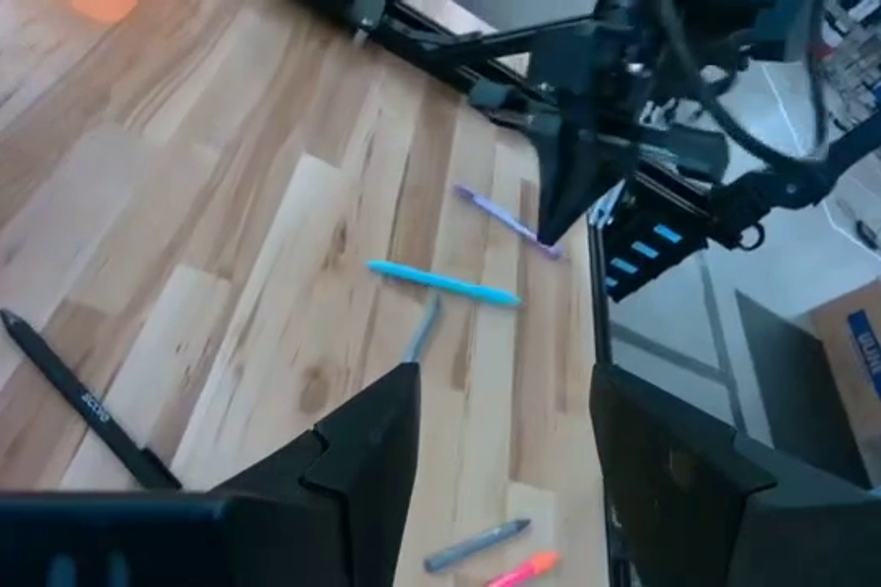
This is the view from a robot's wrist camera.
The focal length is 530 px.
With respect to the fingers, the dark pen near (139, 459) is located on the left.
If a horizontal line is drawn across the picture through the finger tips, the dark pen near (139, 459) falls below it.
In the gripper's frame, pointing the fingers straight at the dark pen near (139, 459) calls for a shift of 18.4 centimetres to the left and 11.9 centimetres down.
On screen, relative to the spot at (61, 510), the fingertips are higher.
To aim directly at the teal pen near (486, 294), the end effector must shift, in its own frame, down.
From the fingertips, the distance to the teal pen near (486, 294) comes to 36.4 centimetres.
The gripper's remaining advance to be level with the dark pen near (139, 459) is 13.4 centimetres.
